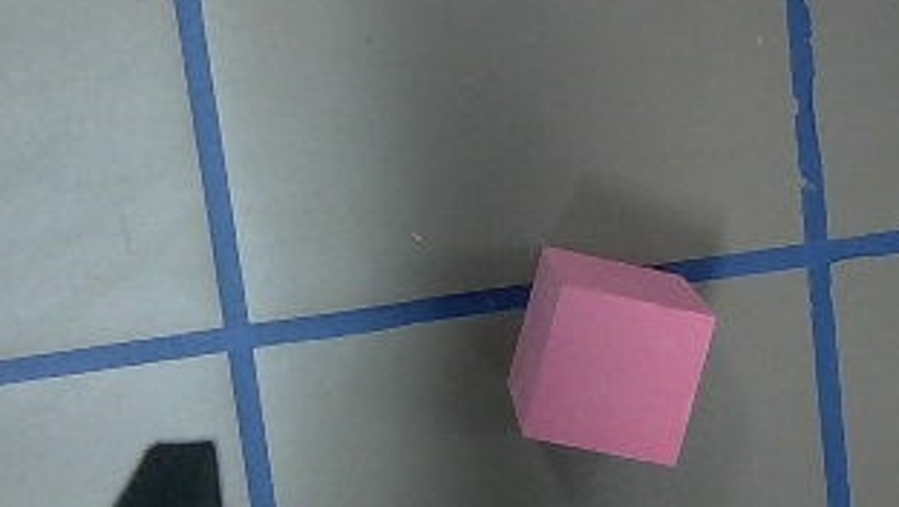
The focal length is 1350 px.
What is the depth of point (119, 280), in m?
0.524
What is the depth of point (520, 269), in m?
0.540
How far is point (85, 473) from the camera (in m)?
0.534
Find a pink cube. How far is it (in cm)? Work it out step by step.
Location: (615, 335)
Opposite edges: (587, 448), (632, 267)
Size in pixels = √((632 - 587)² + (448 - 267)²) = 187 px
Real size ≈ 7.1 cm
Distance from the camera = focal length × real size / size in pixels = 1350 × 7.1 / 187 = 51.3 cm
